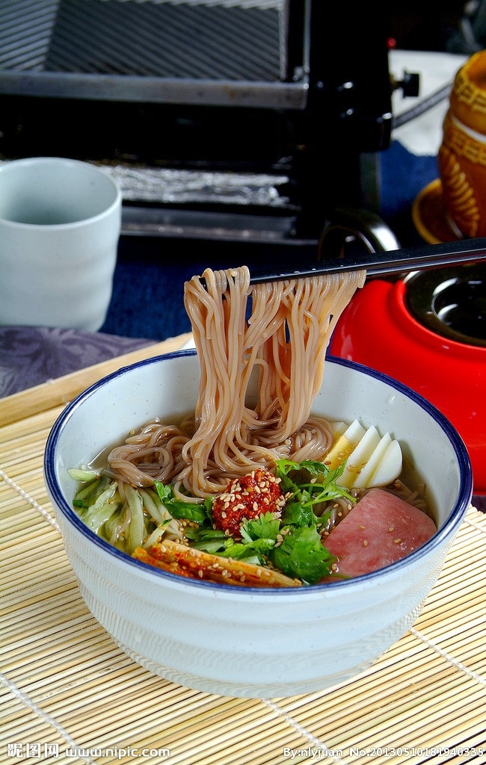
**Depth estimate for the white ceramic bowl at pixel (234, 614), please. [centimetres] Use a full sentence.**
In camera coordinates, the white ceramic bowl at pixel (234, 614) has a depth of 50.7 centimetres.

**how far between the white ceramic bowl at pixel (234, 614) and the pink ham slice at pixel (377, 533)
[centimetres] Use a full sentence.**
The distance of the white ceramic bowl at pixel (234, 614) from the pink ham slice at pixel (377, 533) is about 12.1 centimetres.

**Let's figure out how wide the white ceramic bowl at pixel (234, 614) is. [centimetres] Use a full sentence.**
The real-world width of the white ceramic bowl at pixel (234, 614) is close to 16.6 centimetres.

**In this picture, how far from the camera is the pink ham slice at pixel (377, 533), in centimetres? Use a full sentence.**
The camera is separated from the pink ham slice at pixel (377, 533) by 60.5 centimetres.

